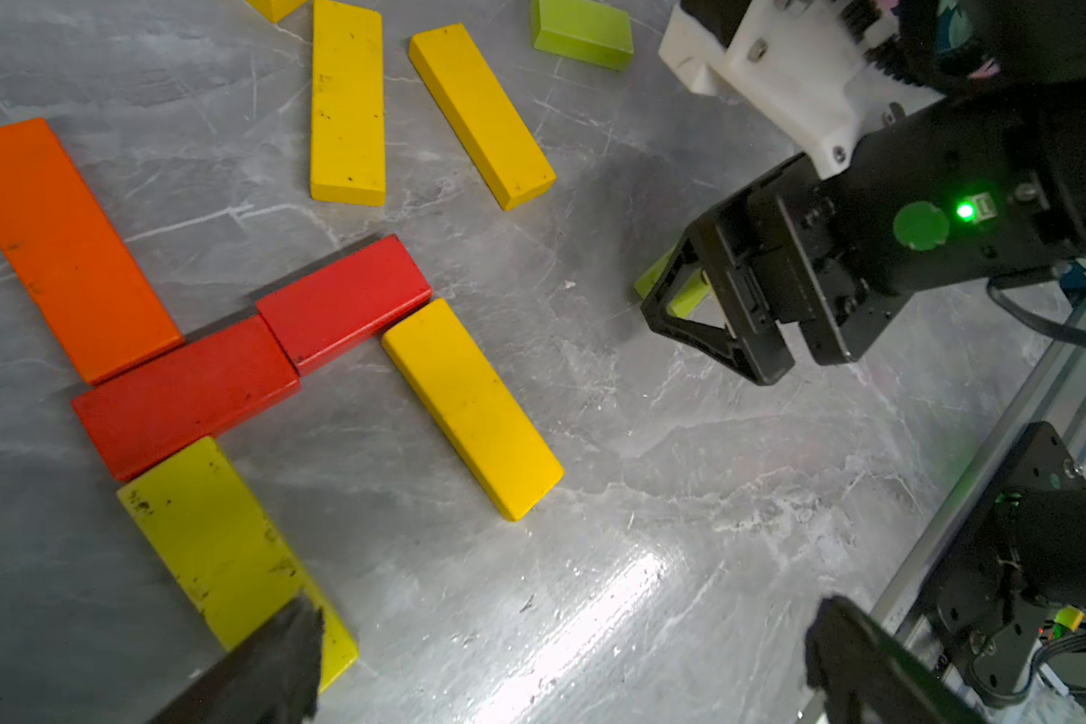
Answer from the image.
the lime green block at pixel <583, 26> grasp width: 4 cm.
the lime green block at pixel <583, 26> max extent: 6 cm.
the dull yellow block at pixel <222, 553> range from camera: 17 cm.
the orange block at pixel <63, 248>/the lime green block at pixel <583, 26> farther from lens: The lime green block.
